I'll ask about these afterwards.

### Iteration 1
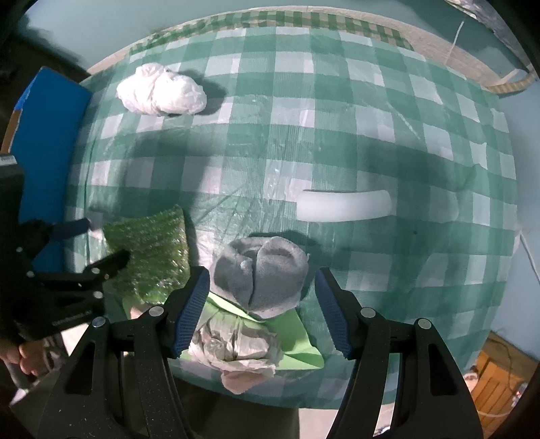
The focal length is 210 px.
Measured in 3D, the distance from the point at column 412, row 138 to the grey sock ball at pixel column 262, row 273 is seventeen centimetres.

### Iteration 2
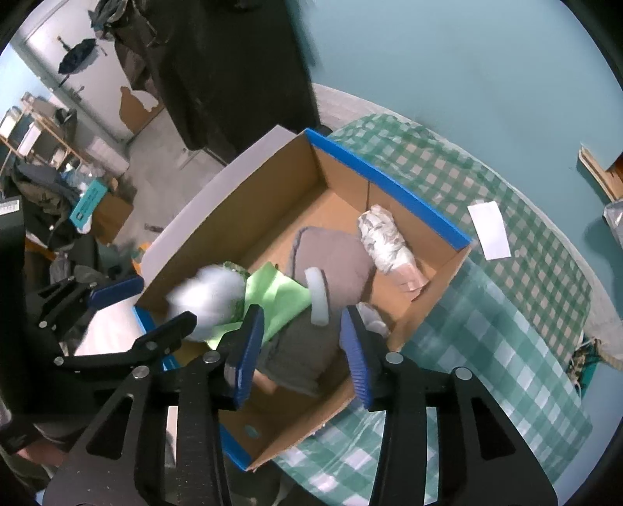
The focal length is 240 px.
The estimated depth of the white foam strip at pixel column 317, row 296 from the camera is twenty-seven centimetres.
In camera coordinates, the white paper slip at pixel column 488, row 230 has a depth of fifty-eight centimetres.
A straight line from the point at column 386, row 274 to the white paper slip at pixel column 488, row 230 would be fifty-eight centimetres long.
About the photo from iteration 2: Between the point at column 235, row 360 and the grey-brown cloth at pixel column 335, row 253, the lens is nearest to the point at column 235, row 360.
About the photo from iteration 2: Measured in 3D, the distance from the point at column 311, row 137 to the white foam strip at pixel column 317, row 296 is nineteen centimetres.
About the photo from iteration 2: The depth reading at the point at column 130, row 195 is one hundred fifty-eight centimetres.
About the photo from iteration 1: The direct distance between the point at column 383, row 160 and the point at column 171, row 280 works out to twenty centimetres.
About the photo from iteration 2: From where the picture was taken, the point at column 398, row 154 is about seventy-five centimetres away.
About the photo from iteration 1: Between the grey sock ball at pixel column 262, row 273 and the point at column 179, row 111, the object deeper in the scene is the point at column 179, row 111.
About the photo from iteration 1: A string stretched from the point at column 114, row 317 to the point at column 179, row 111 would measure twenty-three centimetres.
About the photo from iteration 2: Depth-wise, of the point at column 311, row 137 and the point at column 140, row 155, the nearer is the point at column 311, row 137.
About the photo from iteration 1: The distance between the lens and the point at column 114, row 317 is eighteen centimetres.
